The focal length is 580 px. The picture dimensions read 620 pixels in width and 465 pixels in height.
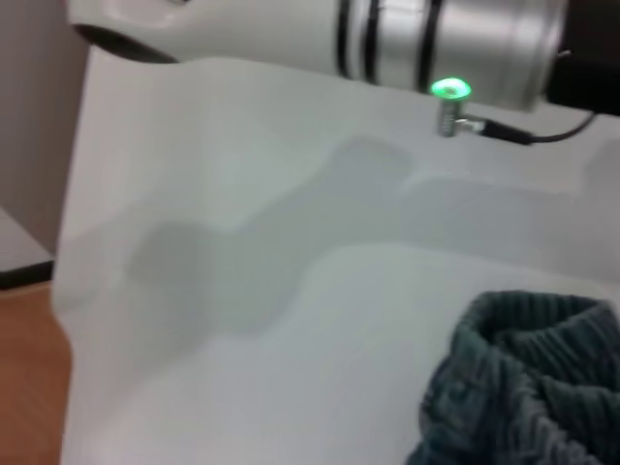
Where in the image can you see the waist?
(522, 378)

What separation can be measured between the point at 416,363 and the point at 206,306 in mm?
139

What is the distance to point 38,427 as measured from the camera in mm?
1245

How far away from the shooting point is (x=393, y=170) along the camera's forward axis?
412 mm

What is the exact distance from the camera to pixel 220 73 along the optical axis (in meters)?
0.508

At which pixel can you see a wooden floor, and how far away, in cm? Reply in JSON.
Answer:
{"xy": [29, 387], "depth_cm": 130.3}

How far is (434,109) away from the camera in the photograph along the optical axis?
0.436m

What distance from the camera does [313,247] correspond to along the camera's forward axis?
38.9 centimetres

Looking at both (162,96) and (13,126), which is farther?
(13,126)

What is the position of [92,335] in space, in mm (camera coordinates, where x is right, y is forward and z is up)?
(-146, 385, -66)

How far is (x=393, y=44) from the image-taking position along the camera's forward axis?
21.0 cm

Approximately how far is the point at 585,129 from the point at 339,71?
0.791 ft

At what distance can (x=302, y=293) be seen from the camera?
14.61 inches

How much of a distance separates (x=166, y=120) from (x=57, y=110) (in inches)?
32.70

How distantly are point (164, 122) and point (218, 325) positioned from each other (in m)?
0.202

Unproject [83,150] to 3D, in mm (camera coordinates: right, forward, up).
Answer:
(-193, 490, 69)

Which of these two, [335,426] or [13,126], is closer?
[335,426]

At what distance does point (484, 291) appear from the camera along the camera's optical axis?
34.8cm

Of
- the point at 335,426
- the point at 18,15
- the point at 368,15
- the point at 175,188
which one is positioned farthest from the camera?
the point at 18,15
